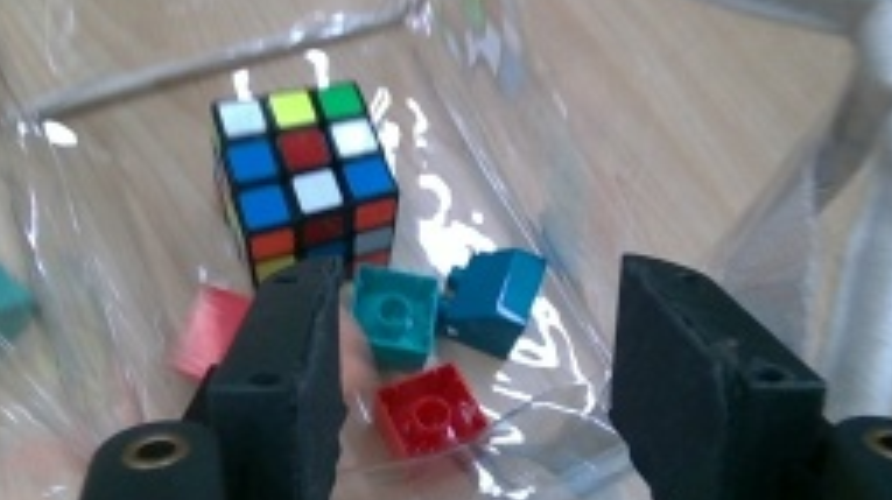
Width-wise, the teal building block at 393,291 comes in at 3.0 centimetres.
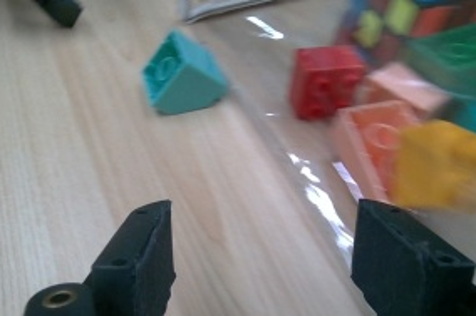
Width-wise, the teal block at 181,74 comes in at 4.3 centimetres.
